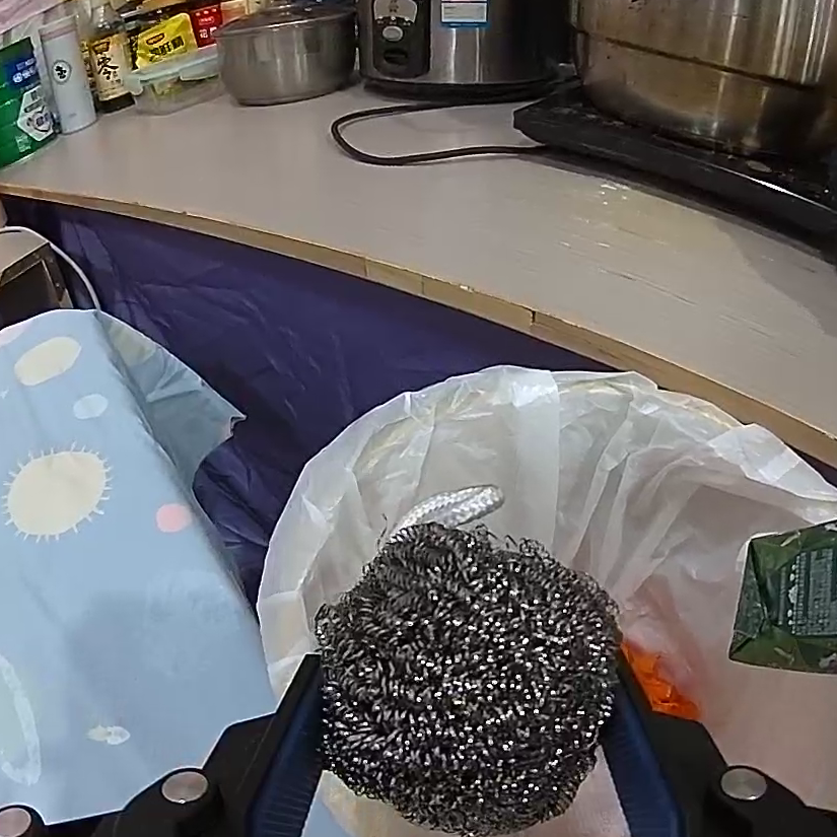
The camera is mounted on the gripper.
> What's the camera depth reading for the white bag located at (671, 471)? In centimetres, please. Format: JSON
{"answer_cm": 29.4}
> I'm curious how wide the steel wool scrubber located at (464, 671) is. In centimetres, please. Format: JSON
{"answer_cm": 5.4}
> how far is it the steel wool scrubber located at (464, 671) to the white bag located at (671, 471)
In centimetres, please. Format: JSON
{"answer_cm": 22.6}
> Which lies at the greater depth: the steel wool scrubber located at (464, 671) or the blue spotted tablecloth located at (51, 553)? Format: JSON
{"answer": "blue spotted tablecloth"}
